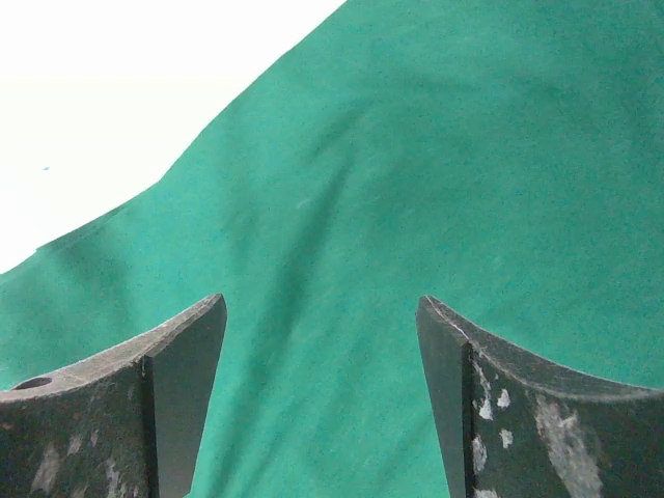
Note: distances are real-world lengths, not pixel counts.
- Give me the direct distance from pixel (74, 66) to pixel (350, 196).
- Approx. 18.7 centimeters
- How far off is pixel (432, 430) from whoever took this picture?
- Approx. 26.8 centimeters
- What's the depth to pixel (465, 294)?
- Approx. 24.2 centimeters
- Given 5 centimeters, is pixel (501, 388) nearer the camera than that?
- No
- I need to know which is nearer the camera, pixel (531, 399) or pixel (74, 66).
- Pixel (531, 399)
- How far is pixel (111, 267) from where the picture was taken?
- Approx. 27.2 centimeters
- Based on this photo, what's the distance between pixel (465, 294) and pixel (432, 430)?
- Approx. 9.7 centimeters
